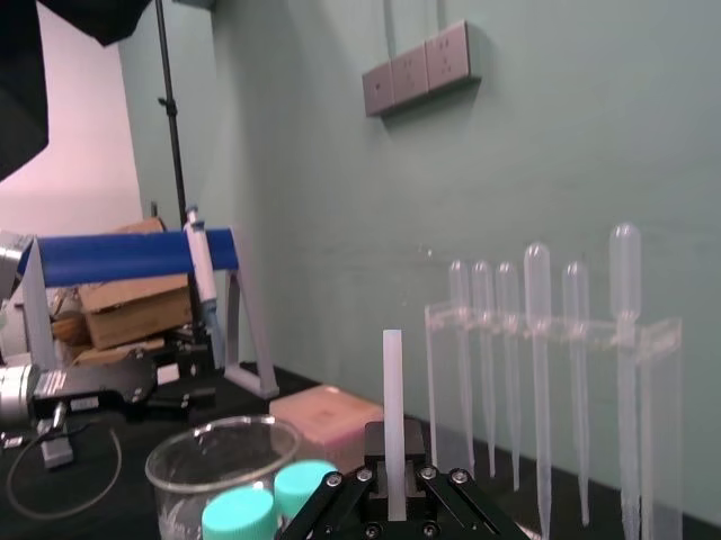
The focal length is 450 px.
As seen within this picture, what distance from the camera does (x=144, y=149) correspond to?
2.378m

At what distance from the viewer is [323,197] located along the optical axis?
1140 millimetres

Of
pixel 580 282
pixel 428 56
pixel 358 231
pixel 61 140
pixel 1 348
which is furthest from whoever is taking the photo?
pixel 61 140

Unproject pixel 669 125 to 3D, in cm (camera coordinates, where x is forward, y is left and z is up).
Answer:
(54.7, -37.9, 18.9)

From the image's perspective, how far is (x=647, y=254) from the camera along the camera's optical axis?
588mm

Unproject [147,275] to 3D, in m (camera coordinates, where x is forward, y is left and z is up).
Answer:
(0.627, 0.309, 0.003)

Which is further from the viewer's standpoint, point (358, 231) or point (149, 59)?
point (149, 59)

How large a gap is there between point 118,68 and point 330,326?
225.7 cm

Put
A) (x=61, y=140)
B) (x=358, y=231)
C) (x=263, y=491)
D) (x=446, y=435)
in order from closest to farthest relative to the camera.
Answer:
1. (x=263, y=491)
2. (x=446, y=435)
3. (x=358, y=231)
4. (x=61, y=140)

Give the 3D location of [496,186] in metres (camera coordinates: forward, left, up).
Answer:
(0.748, -0.222, 0.154)

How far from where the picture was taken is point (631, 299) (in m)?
0.238

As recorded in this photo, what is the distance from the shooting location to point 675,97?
0.539 meters

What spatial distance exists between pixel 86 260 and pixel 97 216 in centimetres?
222.3

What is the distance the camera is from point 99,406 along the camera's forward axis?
15.73 inches

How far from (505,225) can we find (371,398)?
22.77 inches

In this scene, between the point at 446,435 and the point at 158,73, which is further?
the point at 158,73

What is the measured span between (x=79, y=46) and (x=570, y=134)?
2.737m

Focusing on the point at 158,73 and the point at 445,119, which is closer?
the point at 445,119

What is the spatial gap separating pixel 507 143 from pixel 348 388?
74.3cm

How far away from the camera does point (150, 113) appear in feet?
7.277

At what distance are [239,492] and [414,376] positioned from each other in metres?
0.780

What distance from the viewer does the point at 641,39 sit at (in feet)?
1.826

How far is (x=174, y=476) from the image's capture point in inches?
11.31
